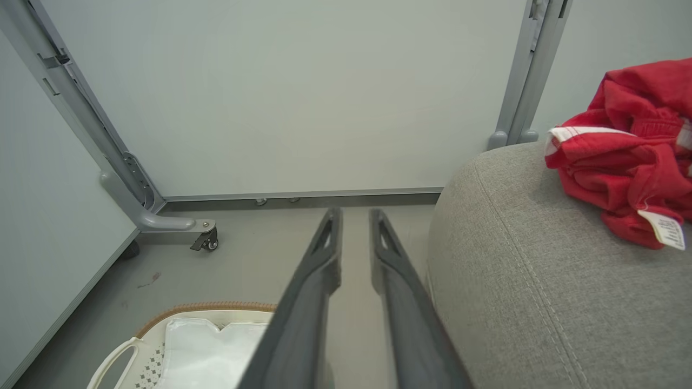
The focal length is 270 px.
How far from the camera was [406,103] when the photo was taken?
1.941 ft

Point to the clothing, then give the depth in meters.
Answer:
(621, 151), 0.202 meters

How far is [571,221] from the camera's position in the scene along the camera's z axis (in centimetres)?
23.8

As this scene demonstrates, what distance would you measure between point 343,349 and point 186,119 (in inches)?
24.87

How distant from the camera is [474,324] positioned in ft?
0.842

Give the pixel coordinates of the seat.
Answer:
[541, 280]

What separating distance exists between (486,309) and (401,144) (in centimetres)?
47.1

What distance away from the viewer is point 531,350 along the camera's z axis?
194 millimetres

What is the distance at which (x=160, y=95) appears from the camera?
24.04 inches

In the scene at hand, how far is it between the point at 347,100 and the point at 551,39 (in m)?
0.419

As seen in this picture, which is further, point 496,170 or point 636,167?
point 496,170

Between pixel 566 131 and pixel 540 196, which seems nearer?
pixel 566 131

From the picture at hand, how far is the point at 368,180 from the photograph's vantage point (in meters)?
0.727

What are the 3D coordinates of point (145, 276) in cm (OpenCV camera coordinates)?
(-52.1, 21.7, 67.8)

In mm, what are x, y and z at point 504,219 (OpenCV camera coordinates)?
(167, 26, 276)

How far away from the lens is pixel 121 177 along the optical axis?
0.680m

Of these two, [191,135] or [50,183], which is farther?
[191,135]

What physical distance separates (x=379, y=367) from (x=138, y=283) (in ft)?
2.067

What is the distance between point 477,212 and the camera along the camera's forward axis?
31.1 centimetres
